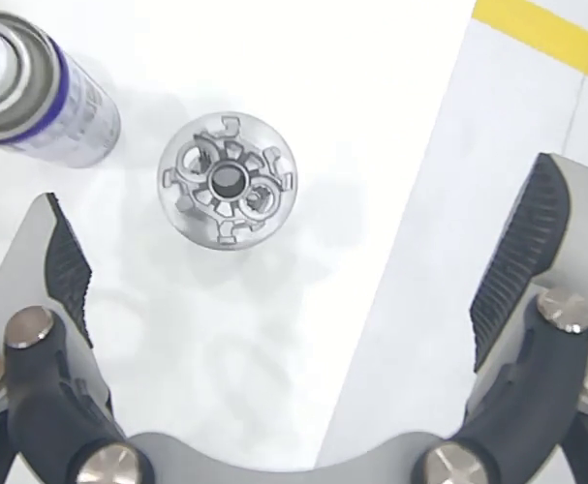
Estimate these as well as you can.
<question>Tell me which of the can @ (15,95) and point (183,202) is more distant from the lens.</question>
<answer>point (183,202)</answer>
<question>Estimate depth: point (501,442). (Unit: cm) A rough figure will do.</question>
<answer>approximately 7 cm</answer>
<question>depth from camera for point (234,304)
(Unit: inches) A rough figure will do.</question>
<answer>approximately 10 in</answer>
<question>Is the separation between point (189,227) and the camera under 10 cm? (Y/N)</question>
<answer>N</answer>
